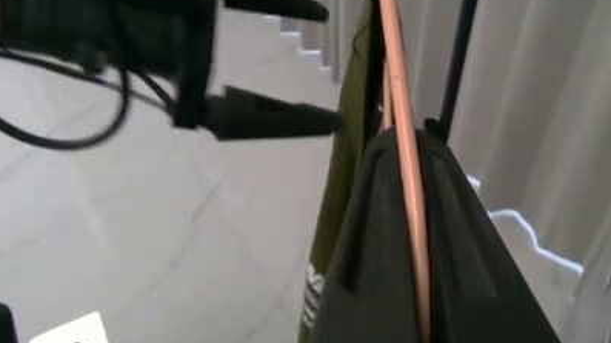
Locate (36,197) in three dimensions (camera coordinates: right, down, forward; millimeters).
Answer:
(-887, 84, 1759)

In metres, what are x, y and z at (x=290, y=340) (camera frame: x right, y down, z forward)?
(-0.036, 0.448, 1.345)

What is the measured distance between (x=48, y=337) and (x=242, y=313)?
1.600ft

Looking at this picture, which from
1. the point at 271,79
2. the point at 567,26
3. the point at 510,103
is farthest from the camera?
the point at 271,79

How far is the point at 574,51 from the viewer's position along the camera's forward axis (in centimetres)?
117.4

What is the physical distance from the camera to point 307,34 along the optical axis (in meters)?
2.428

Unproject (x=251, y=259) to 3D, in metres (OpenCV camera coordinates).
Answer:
(-0.159, 0.266, 1.560)

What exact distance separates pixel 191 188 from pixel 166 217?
149mm

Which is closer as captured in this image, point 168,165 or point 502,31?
point 502,31

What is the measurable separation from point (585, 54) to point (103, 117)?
175.9cm

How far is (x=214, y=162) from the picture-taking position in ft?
6.235

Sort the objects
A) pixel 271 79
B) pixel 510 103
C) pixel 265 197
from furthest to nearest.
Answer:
pixel 271 79 > pixel 265 197 > pixel 510 103

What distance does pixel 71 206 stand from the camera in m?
1.727

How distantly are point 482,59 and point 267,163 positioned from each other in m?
0.862

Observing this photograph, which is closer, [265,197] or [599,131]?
[599,131]

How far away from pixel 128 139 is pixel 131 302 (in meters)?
0.761

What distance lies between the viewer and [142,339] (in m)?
1.359

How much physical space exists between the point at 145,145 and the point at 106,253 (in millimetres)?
524

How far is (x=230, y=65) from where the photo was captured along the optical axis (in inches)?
93.68

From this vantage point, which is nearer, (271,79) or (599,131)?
(599,131)

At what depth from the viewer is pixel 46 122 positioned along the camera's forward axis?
206.5 centimetres

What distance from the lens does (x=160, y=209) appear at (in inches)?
67.53

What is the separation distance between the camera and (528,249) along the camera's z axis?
151.7 centimetres
